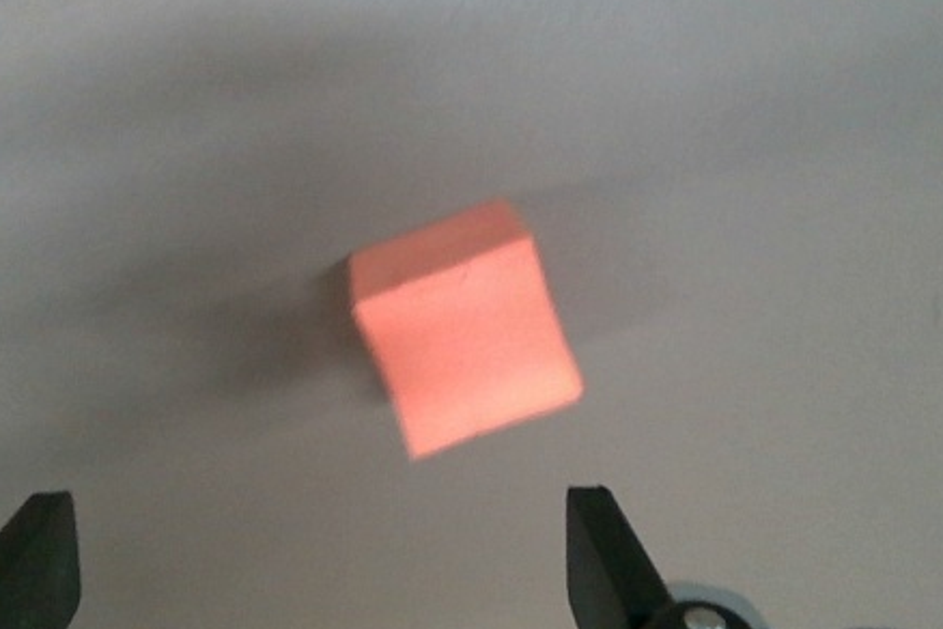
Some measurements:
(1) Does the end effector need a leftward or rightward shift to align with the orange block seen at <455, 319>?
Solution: Right, no doubt.
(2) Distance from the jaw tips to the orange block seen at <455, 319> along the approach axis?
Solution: Estimated 120 millimeters.
